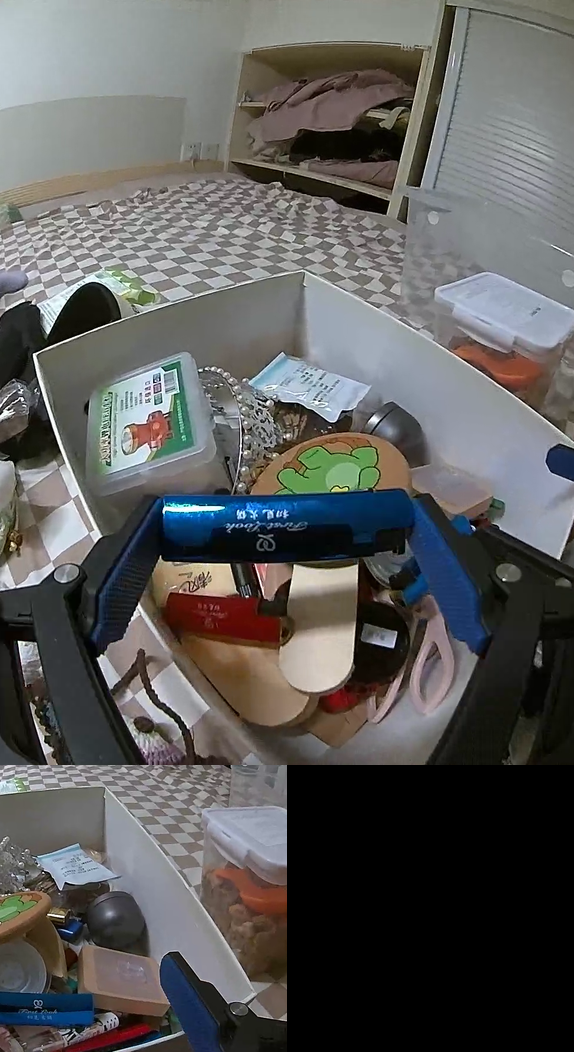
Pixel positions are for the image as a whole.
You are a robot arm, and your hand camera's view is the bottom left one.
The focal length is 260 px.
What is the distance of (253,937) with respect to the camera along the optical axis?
0.234 metres

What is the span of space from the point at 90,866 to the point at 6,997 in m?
0.178

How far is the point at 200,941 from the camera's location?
17.1cm

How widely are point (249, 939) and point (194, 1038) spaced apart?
7.02 inches

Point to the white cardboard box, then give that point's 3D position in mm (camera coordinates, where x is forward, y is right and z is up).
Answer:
(150, 862), at (230, 7, 39)

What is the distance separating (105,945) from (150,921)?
0.047 meters

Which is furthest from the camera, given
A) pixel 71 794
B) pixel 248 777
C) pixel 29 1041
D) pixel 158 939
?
pixel 248 777

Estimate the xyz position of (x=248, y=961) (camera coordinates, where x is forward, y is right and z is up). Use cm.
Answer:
(25.0, 10.9, -5.3)

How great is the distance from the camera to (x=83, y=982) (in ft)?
0.591

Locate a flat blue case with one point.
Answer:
(32, 1008)

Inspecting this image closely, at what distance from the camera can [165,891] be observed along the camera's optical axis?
0.693 ft

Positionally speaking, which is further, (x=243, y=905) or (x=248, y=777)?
(x=248, y=777)

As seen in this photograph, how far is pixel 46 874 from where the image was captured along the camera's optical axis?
0.273 metres

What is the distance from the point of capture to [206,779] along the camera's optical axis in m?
0.794

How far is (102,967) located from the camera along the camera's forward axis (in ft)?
0.666

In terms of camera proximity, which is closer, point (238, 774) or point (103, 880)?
point (103, 880)

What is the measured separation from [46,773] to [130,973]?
26.94 inches

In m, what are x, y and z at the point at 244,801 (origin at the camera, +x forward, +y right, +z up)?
(0.400, 0.180, 0.169)

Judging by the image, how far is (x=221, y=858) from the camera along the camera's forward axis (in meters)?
0.266
